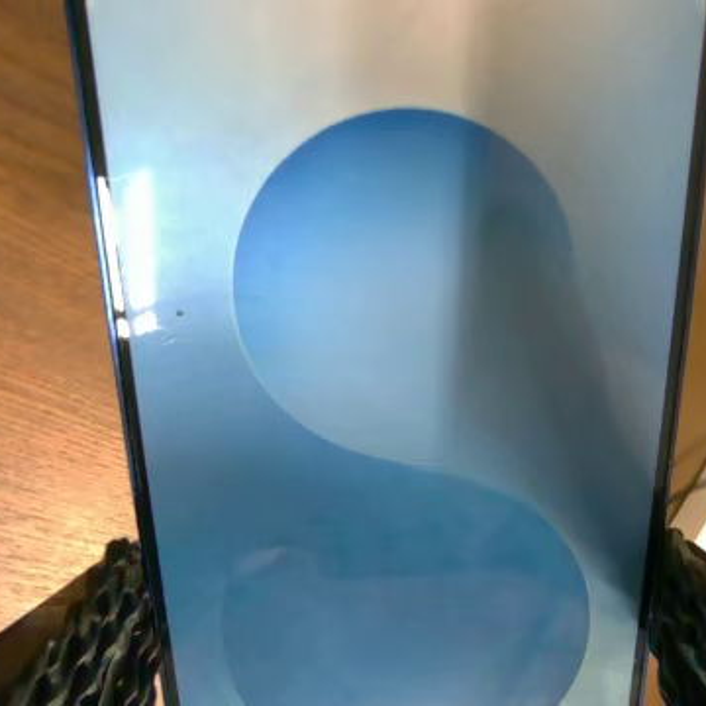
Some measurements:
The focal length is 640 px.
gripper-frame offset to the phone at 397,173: Left: 0.1 cm; up: 5.8 cm; forward: 0.9 cm
